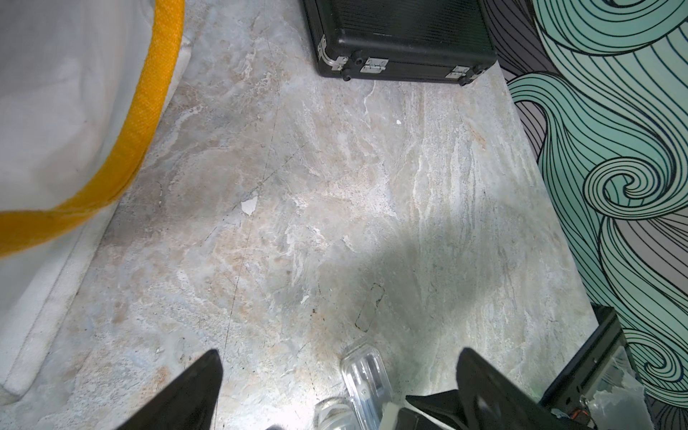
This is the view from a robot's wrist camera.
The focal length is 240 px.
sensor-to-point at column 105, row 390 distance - 19.4cm
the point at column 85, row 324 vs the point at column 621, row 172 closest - the point at column 85, row 324
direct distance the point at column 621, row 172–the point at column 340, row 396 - 61.4cm
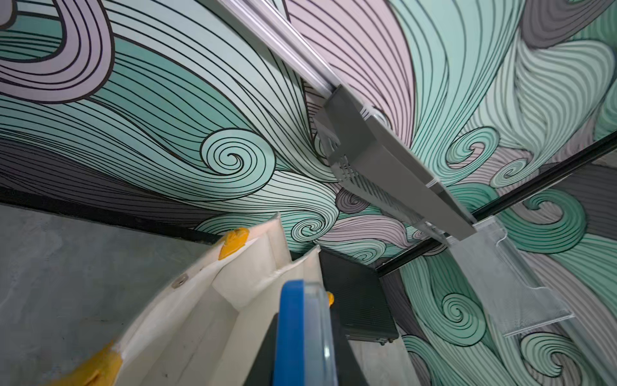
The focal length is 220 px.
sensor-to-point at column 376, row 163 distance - 23.4cm
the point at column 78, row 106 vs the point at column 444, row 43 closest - the point at column 78, row 106
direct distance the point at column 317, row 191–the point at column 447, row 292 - 60.8cm
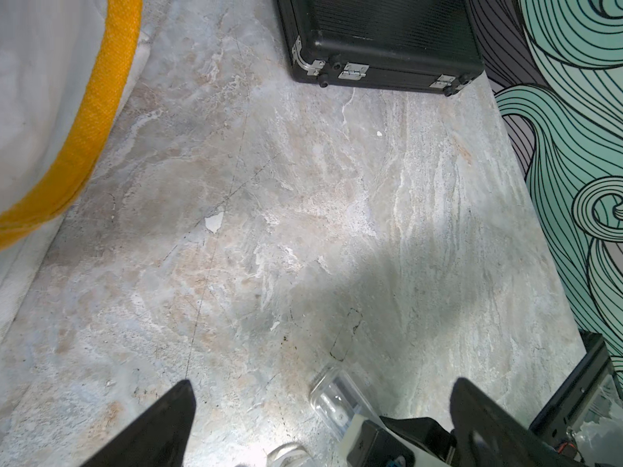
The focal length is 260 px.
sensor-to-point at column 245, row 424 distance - 23.8cm
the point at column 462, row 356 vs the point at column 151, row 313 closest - the point at column 151, row 313
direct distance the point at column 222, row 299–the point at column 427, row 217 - 29.2cm
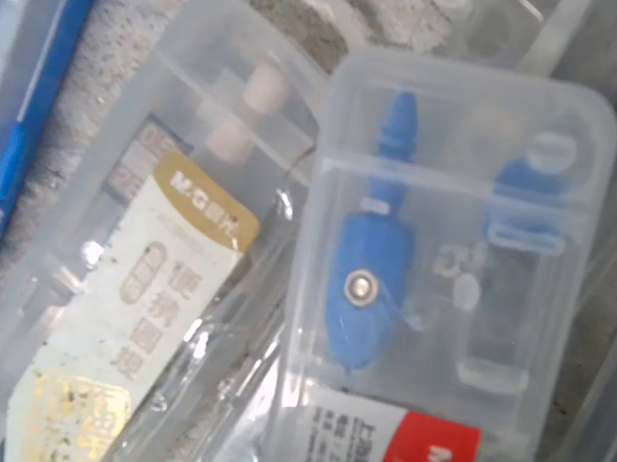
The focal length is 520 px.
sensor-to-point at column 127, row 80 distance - 12.3cm
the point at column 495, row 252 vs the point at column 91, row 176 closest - the point at column 495, row 252
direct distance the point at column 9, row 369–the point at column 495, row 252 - 10.7cm
